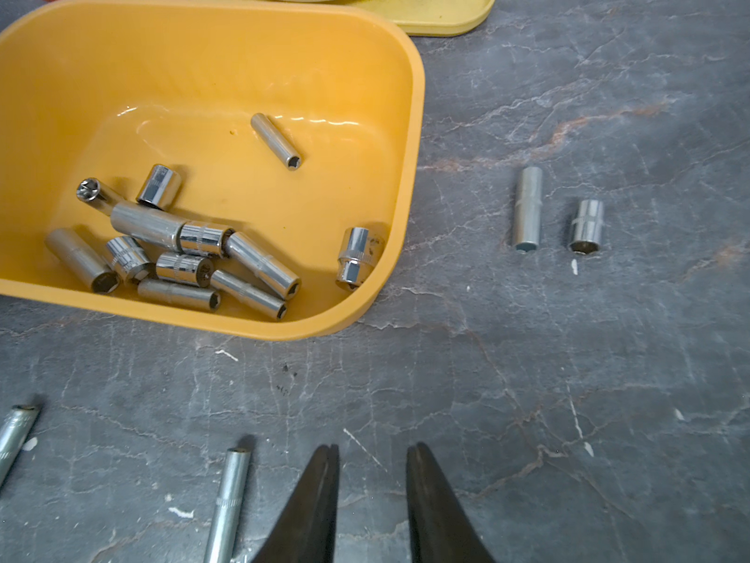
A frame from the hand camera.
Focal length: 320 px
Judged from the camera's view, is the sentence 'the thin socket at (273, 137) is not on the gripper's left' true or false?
False.
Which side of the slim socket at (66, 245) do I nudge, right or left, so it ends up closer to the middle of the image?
Left.
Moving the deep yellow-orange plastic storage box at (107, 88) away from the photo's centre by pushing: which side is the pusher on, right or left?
Right.
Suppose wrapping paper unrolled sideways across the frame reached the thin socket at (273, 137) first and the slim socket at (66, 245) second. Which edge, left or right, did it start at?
Right.
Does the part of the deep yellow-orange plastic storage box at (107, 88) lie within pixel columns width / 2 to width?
No.
